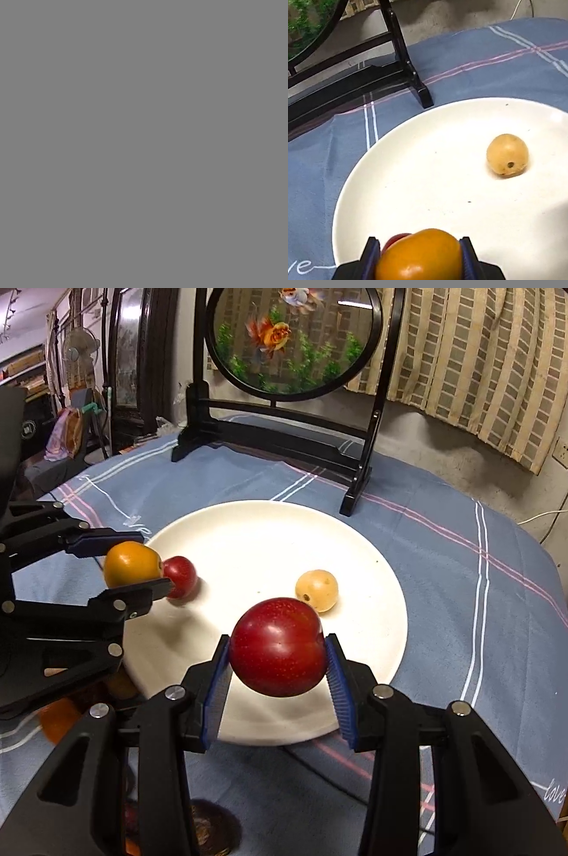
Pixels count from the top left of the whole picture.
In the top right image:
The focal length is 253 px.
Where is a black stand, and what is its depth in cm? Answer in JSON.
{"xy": [319, 98], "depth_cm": 37.6}
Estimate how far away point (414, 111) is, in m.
0.359
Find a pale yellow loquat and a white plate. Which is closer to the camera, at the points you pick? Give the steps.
Pale yellow loquat: at (507, 155), depth ≈ 20.5 cm
White plate: at (426, 160), depth ≈ 26.2 cm
Comparison: 20.5 < 26.2
Closer to the camera: pale yellow loquat
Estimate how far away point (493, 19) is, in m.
0.887
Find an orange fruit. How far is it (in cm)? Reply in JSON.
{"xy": [418, 273], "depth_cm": 9.1}
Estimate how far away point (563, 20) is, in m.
0.461
